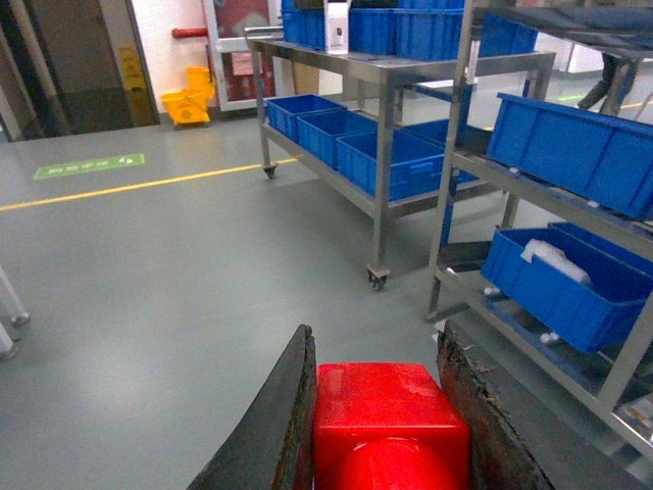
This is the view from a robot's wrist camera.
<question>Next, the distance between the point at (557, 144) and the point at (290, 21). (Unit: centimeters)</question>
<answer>180.7 cm</answer>
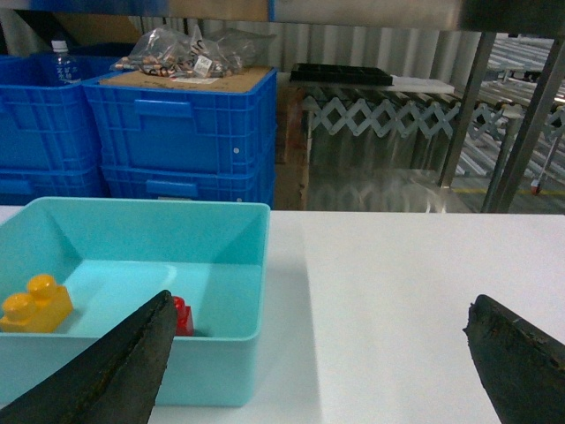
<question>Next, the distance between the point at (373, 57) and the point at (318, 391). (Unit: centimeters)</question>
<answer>208.2 cm</answer>
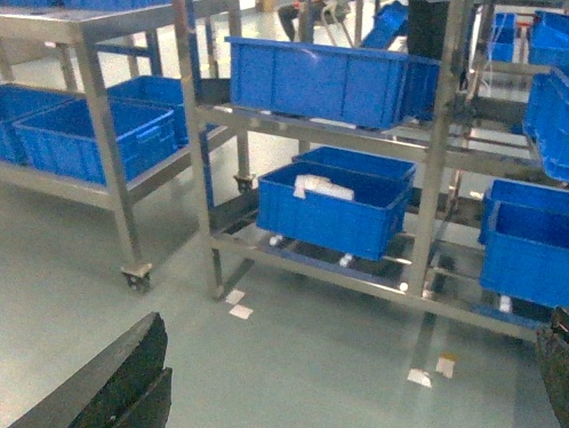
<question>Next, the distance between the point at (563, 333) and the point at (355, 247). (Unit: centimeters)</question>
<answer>126.0 cm</answer>
